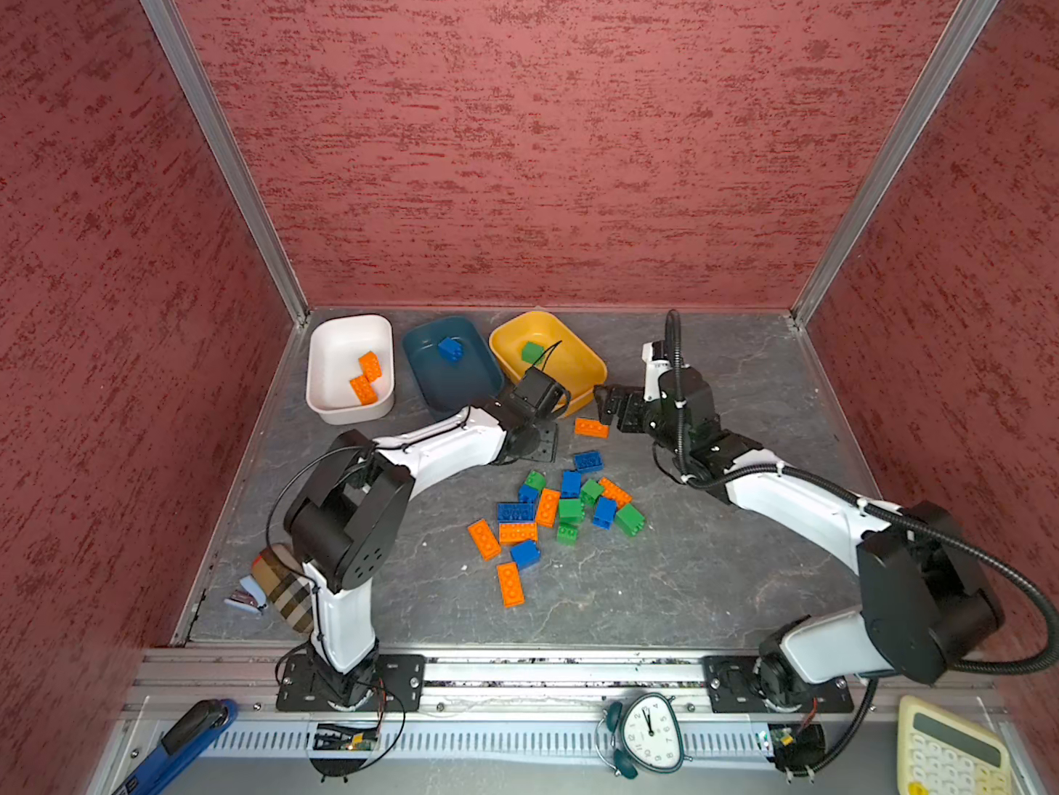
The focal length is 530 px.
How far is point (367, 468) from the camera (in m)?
0.539
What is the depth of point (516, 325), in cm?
113.3
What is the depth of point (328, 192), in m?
1.034
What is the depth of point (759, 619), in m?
0.823
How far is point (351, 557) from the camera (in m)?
0.484
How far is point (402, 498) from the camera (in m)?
0.498
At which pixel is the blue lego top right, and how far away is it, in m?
(585, 461), 0.975 m
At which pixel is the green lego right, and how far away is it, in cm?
(629, 517), 89.9 cm
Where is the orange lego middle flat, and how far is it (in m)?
(510, 533), 0.887 m
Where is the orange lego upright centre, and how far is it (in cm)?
(549, 497), 94.2 cm
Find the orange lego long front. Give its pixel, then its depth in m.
(509, 581), 0.845 m
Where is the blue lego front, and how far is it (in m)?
(527, 554), 0.878 m
